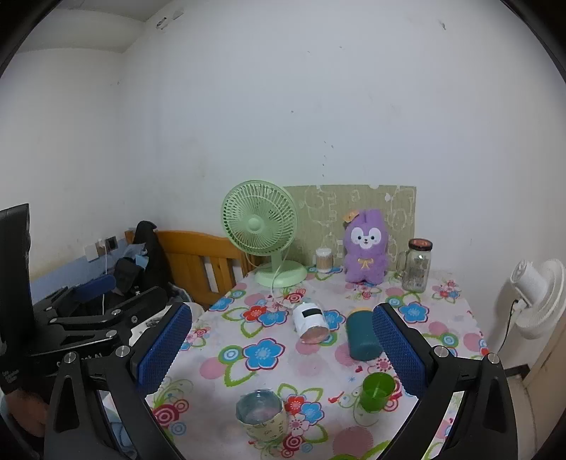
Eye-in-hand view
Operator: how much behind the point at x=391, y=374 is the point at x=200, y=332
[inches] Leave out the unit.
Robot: 6.8
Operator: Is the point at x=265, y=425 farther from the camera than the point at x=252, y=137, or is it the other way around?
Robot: point at x=252, y=137
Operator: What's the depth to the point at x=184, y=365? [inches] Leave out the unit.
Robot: 14.4
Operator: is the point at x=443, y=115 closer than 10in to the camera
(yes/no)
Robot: no
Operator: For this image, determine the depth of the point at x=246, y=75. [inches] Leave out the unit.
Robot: 24.8
